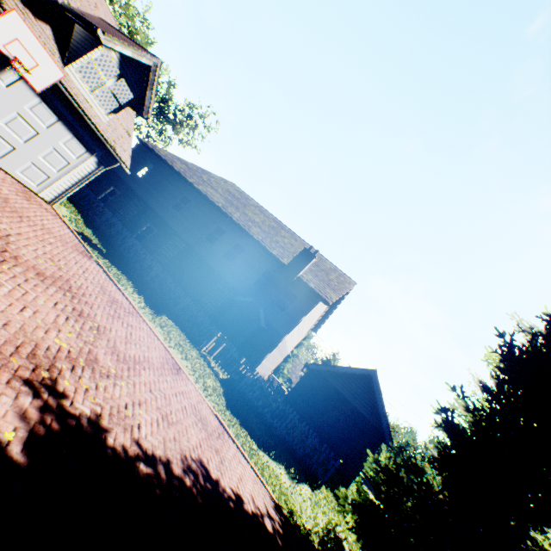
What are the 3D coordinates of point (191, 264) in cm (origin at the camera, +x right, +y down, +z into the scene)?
(-581, -75, 1908)

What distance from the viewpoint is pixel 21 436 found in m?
2.98

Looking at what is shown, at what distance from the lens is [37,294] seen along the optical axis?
534 centimetres

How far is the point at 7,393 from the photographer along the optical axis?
322 centimetres

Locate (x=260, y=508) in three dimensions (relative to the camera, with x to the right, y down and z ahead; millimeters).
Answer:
(-379, 5858, 6930)

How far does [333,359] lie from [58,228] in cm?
3821

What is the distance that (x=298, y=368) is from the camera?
209 ft

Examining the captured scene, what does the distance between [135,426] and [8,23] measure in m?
10.9

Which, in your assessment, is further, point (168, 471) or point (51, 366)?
point (168, 471)

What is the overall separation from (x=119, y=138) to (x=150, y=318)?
27.1ft

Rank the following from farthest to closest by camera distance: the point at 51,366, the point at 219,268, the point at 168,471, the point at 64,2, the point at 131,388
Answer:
the point at 219,268 → the point at 64,2 → the point at 131,388 → the point at 168,471 → the point at 51,366

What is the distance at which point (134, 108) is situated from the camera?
11930mm

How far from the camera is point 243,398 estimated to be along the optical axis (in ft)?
44.2

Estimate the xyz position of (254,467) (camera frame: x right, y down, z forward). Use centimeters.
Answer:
(-65, 591, 850)

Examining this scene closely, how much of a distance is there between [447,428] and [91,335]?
11.5 meters

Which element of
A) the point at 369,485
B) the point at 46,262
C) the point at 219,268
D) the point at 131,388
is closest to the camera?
the point at 131,388

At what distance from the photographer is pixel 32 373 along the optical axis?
3.77m

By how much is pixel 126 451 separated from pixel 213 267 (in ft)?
49.7

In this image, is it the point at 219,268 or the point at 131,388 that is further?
the point at 219,268

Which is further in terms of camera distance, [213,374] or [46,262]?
[213,374]

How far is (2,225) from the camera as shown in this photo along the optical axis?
636 cm

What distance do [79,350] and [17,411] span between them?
2.09 m

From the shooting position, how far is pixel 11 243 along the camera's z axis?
20.0 feet
